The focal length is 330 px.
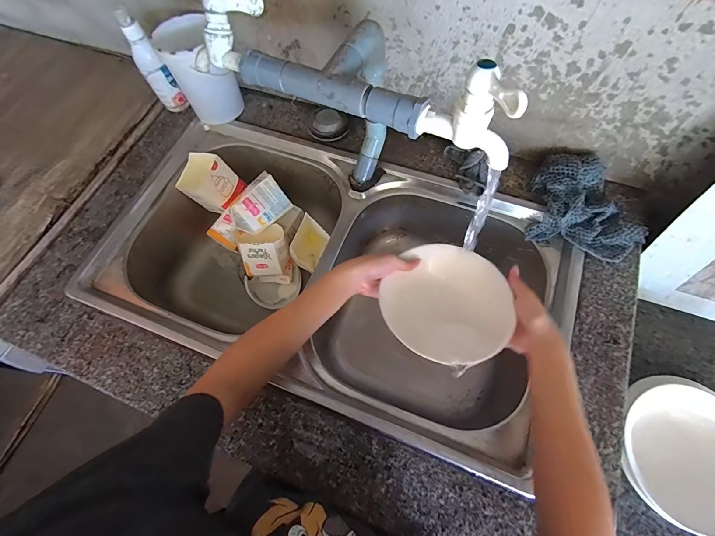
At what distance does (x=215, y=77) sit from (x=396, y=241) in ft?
1.442

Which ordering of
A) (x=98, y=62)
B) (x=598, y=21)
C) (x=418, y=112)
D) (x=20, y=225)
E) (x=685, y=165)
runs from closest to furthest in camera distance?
(x=418, y=112) < (x=598, y=21) < (x=685, y=165) < (x=20, y=225) < (x=98, y=62)

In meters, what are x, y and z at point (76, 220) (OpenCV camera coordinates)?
(-0.490, -0.083, 0.585)

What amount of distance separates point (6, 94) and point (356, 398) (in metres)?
0.970

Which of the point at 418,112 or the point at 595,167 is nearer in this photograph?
the point at 418,112

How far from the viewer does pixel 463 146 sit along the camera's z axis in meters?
0.329

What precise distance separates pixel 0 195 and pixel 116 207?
0.220 metres

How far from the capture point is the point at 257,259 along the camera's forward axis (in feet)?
2.016

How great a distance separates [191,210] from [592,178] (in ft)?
2.325

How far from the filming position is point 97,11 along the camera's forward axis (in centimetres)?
68.6

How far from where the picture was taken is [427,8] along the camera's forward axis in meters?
0.445

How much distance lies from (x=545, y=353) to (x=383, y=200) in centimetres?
34.7

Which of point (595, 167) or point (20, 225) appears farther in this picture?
point (20, 225)

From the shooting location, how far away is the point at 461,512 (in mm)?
396

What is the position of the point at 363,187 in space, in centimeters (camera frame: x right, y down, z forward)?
(1.1, -14.1, 58.3)

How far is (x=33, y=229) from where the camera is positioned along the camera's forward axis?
0.570 meters

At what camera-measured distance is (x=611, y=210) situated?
20.07 inches

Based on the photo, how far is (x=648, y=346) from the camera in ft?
1.817

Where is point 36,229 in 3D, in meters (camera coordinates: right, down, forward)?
(-0.547, -0.065, 0.570)

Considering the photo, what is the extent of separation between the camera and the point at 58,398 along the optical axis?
1.314 m

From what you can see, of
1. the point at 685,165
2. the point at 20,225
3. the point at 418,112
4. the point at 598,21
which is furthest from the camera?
the point at 20,225

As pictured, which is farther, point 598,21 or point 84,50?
point 84,50

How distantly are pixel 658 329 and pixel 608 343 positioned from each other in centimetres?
19.6
